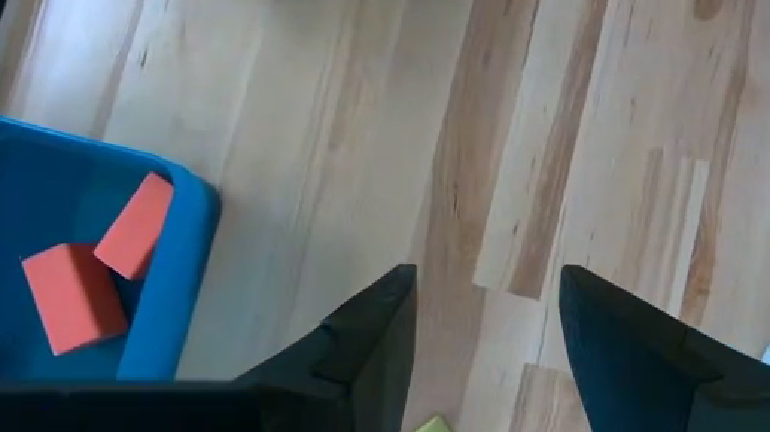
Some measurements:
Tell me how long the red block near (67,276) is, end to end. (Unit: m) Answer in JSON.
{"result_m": 0.06}

